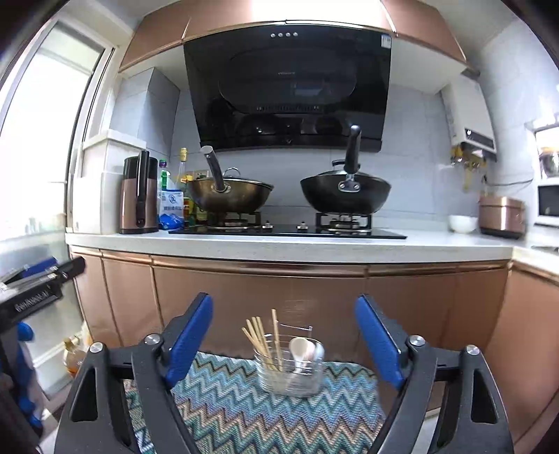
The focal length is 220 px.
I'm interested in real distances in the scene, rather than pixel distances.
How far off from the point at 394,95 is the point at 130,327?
65.42 inches

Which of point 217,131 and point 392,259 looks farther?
point 217,131

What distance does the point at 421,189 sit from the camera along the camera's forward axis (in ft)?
3.19

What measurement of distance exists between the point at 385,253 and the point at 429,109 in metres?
1.11

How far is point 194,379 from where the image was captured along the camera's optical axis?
419 millimetres

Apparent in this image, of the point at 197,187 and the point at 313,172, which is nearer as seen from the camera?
the point at 197,187

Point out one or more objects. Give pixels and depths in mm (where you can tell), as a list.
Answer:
- zigzag-patterned cloth [227, 412]: 332 mm
- white bowl [463, 224]: 808 mm
- white counter [280, 248]: 477 mm
- clear glass holder [292, 367]
- kettle [138, 196]: 536 mm
- rice cooker [501, 217]

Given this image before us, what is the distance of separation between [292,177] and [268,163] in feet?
0.45

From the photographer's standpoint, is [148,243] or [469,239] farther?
[469,239]

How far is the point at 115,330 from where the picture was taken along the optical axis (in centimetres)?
58.3

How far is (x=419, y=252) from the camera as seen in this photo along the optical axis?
0.45m

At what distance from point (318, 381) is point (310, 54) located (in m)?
1.05

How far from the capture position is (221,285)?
50.8cm

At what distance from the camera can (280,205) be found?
104.7 cm

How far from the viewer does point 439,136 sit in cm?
91.3

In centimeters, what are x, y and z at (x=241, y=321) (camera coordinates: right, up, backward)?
(-11.0, -21.5, -51.9)

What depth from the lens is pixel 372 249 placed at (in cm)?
46.0

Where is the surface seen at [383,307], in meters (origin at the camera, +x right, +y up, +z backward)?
(0.248, -0.174, -0.485)
